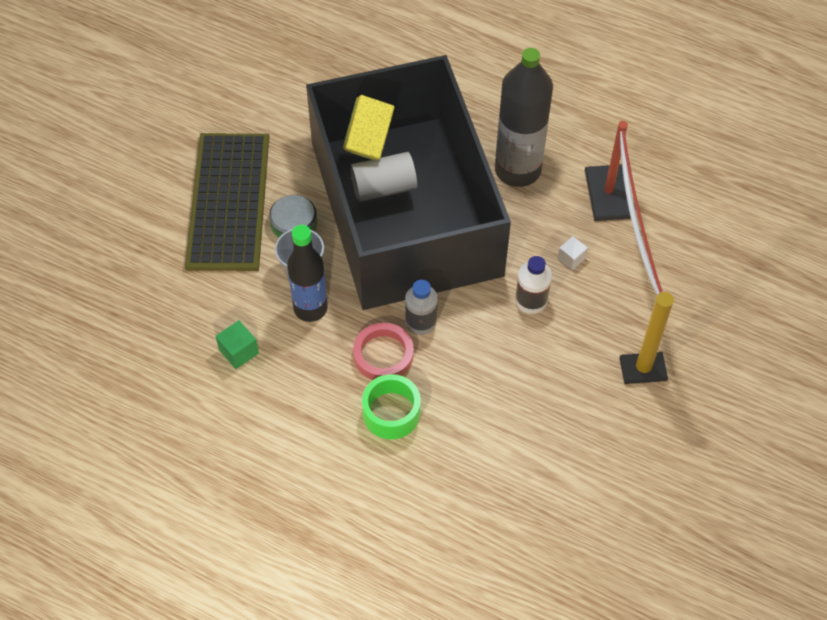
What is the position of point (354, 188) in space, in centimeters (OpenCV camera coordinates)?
(-10.6, -22.0, 240.8)

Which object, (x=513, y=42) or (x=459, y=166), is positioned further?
(x=513, y=42)

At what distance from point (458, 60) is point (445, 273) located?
1.766 feet

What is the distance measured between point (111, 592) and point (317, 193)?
815mm

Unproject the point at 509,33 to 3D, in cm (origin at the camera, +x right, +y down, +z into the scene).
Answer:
(19.1, -55.1, 265.1)

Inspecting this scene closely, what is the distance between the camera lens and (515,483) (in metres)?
2.151

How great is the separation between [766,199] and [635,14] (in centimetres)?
50.1

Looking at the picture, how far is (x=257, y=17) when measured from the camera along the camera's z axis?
105.20 inches

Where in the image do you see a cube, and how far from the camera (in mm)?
(237, 344), 2227 mm

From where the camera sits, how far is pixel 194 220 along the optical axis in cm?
239.9

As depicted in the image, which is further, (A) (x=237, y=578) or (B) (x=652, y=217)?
(B) (x=652, y=217)

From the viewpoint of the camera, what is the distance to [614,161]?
2348mm

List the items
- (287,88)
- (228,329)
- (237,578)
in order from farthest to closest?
(287,88) > (228,329) > (237,578)

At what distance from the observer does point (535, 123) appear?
90.65 inches

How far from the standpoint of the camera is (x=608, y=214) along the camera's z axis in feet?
7.897

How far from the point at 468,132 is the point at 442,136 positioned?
0.183 meters

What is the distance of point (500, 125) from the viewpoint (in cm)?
235.1

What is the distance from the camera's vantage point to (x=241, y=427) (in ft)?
7.224
